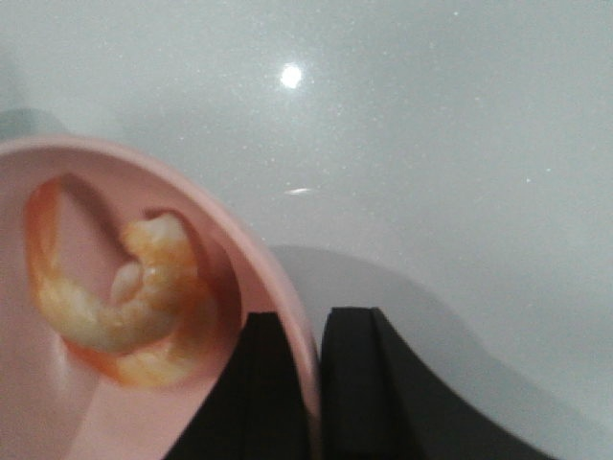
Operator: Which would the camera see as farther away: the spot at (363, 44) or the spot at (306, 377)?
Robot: The spot at (363, 44).
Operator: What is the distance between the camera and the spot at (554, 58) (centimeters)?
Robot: About 14cm.
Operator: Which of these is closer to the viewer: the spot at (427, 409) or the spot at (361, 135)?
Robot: The spot at (427, 409).
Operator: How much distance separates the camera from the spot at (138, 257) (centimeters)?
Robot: About 15cm.
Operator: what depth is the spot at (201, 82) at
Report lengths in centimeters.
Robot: About 18cm.
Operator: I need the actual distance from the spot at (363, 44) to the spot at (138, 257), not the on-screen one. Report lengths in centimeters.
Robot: About 10cm.
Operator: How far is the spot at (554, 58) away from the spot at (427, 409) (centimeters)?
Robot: About 11cm.
